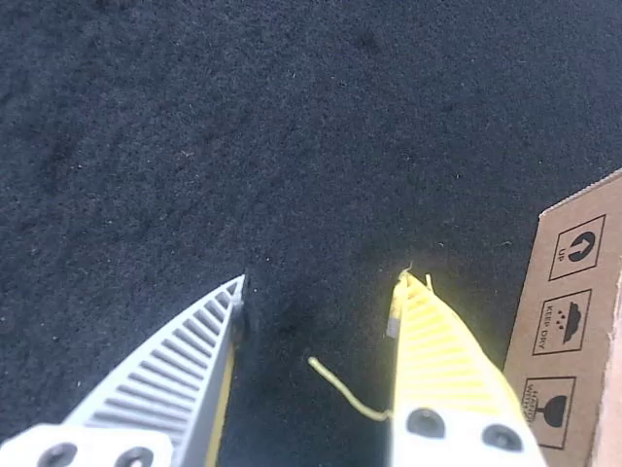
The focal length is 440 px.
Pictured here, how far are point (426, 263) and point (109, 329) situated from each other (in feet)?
0.400

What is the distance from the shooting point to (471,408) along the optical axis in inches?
3.23

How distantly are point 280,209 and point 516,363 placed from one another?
0.349 feet

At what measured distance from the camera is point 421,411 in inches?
3.09

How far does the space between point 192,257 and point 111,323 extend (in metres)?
0.035

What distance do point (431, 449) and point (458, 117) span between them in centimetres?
17.5

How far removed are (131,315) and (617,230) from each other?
16.4 centimetres

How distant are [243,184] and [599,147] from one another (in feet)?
0.594

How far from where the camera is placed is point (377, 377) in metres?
0.161

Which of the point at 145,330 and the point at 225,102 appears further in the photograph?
the point at 225,102

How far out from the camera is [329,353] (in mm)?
161

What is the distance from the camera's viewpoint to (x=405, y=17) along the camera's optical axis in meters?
0.231

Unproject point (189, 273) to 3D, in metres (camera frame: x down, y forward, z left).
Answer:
(0.017, 0.162, 0.041)

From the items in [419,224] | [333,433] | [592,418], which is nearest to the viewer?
[592,418]

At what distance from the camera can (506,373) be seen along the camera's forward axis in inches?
6.64

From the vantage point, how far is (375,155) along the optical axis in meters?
0.196

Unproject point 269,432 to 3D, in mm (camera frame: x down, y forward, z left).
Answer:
(68, 148, 10)

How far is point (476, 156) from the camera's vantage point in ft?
0.676

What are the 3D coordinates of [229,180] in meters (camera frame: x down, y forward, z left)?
(-0.019, 0.178, 0.028)

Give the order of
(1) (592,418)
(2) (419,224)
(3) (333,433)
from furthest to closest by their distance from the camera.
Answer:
(2) (419,224), (3) (333,433), (1) (592,418)

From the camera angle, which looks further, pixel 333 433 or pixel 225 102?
pixel 225 102

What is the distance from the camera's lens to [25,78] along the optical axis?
0.583ft
